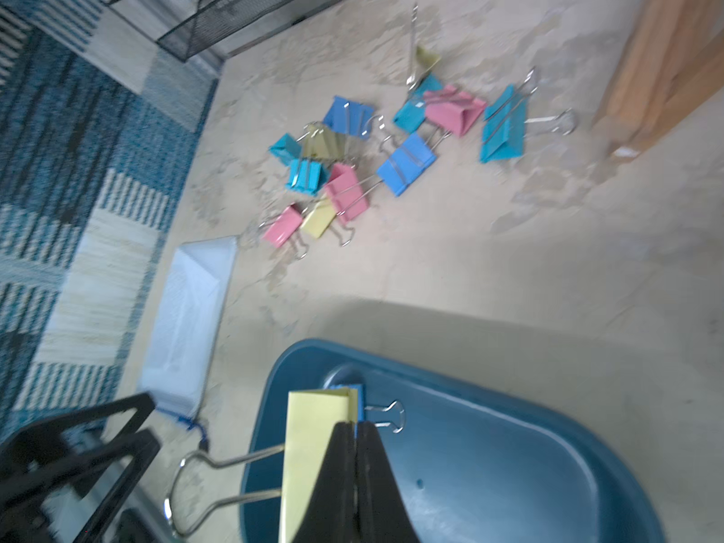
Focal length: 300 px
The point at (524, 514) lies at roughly 0.202m from the camera.
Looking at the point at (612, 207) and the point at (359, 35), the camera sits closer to the point at (612, 207).
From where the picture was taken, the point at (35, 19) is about 0.442m away.
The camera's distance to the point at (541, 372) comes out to 0.217m.
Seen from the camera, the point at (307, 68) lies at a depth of 0.462m.
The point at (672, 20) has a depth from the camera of 0.183m.
